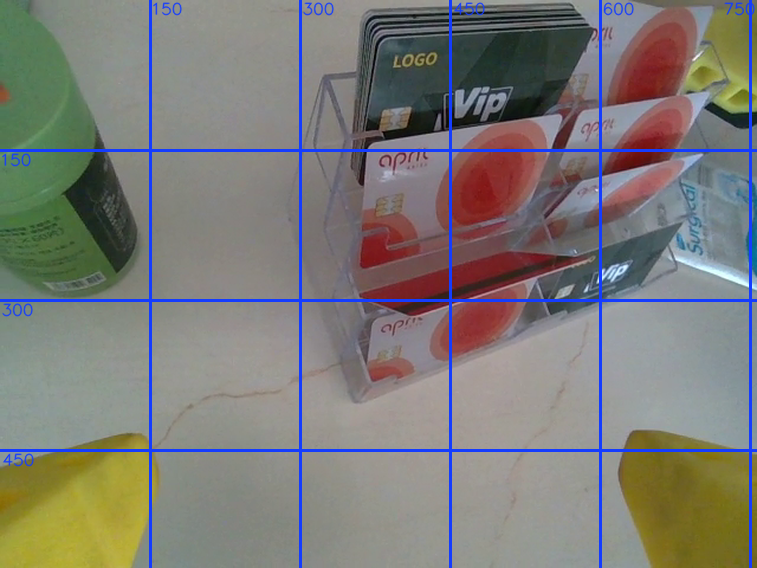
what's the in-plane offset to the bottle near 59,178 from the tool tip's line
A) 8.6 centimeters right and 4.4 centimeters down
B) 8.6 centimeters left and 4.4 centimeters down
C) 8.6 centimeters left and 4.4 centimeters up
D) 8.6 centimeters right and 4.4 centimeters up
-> C)
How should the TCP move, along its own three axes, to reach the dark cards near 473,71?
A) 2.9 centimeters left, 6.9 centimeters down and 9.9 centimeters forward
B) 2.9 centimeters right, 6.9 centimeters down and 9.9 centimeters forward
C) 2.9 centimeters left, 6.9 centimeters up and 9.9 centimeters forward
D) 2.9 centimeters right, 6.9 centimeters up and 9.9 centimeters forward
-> D)
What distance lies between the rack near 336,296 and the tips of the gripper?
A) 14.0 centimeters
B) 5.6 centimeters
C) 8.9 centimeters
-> A)
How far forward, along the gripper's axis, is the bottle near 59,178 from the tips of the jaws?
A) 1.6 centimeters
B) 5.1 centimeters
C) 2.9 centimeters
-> B)
